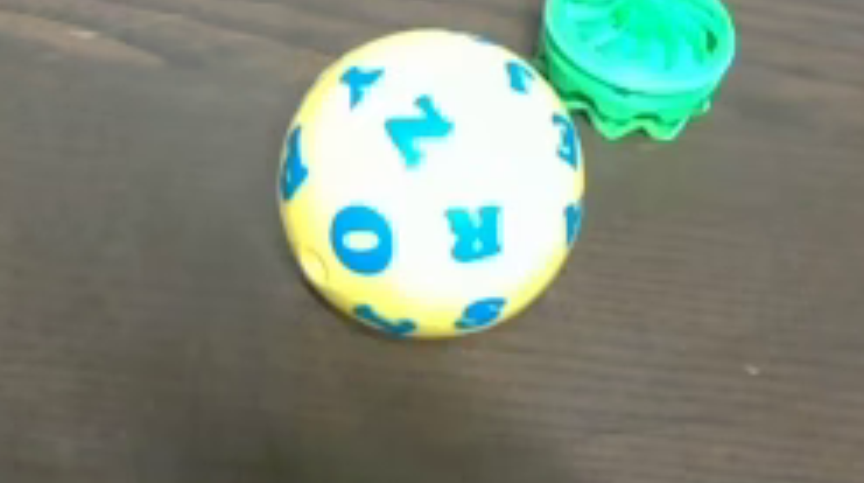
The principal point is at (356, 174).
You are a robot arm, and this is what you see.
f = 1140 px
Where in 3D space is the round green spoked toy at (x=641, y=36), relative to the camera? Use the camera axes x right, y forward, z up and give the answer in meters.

(0.076, 0.304, 0.037)

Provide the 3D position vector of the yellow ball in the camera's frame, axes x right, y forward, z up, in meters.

(0.014, 0.217, 0.003)

